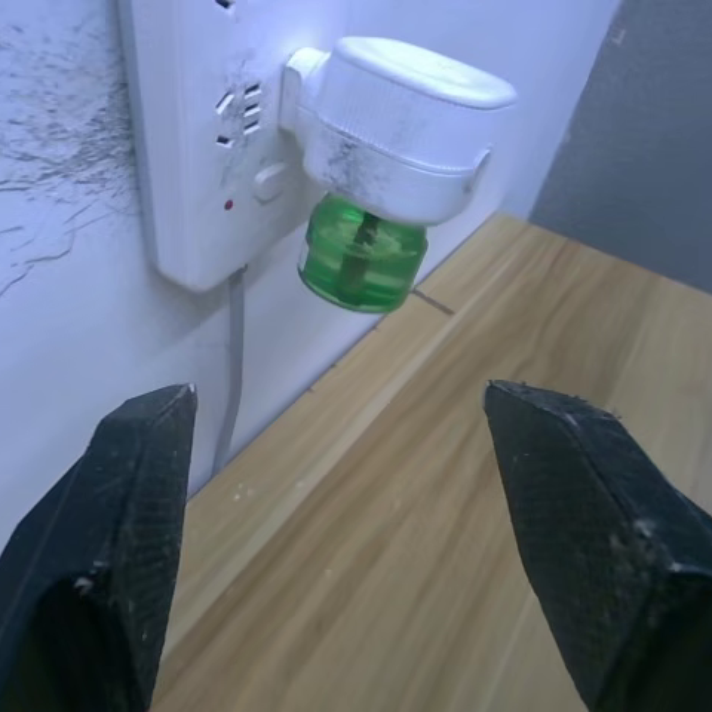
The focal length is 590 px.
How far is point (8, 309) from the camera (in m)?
0.17
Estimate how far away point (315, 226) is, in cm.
19.1
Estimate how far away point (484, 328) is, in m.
0.49
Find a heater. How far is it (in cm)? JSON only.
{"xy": [405, 117], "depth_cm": 15.3}
